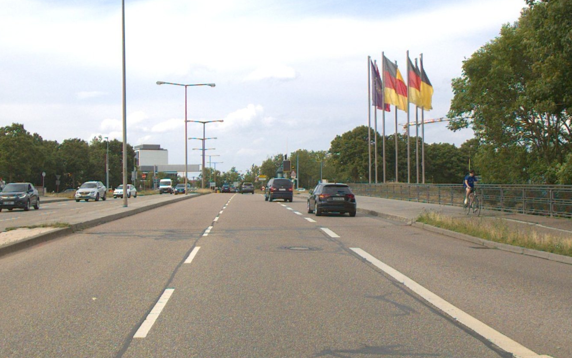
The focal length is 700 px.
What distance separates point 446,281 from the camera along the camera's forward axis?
10877 millimetres

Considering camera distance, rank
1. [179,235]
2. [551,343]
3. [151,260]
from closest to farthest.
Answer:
[551,343], [151,260], [179,235]

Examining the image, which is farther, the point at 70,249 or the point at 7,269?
the point at 70,249

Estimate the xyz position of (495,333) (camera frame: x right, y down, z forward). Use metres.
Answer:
(2.16, 1.52, 7.23)

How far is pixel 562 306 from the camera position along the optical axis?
29.4 ft

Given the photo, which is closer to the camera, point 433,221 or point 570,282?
point 570,282

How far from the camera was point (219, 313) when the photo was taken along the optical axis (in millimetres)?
7960

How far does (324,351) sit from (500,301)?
3736 millimetres

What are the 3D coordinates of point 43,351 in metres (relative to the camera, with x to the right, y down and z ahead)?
(-2.16, 1.46, 6.15)

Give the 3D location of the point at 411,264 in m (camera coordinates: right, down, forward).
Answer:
(2.33, 1.50, 12.91)

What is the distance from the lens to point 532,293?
988 cm

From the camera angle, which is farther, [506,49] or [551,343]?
[506,49]

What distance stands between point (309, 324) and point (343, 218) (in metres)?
19.4

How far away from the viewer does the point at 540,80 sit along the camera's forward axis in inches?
838

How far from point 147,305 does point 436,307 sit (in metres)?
3.53

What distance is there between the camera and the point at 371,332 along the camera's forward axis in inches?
279

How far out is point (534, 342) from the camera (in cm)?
682

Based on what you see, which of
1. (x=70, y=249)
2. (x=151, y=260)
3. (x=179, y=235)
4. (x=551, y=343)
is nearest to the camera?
(x=551, y=343)

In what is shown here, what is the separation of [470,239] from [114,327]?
13573 millimetres

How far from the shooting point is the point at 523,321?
7921mm

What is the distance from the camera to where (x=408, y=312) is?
8153 mm

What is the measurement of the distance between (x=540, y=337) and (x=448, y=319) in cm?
106

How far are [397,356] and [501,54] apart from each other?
74.2 ft
